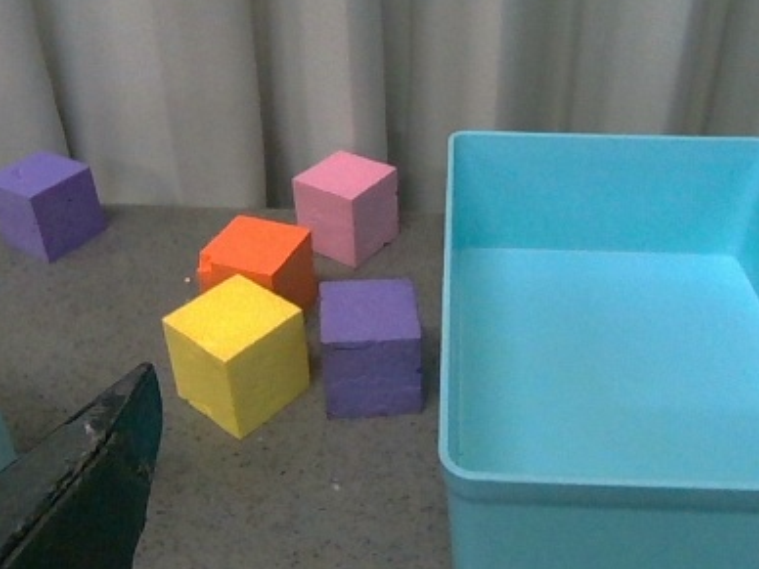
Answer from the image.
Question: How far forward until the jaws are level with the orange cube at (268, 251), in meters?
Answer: 0.364 meters in the pointing direction.

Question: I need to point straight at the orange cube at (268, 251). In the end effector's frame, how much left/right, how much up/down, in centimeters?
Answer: It's 9.9 centimeters left and 21.6 centimeters down in the gripper's frame.

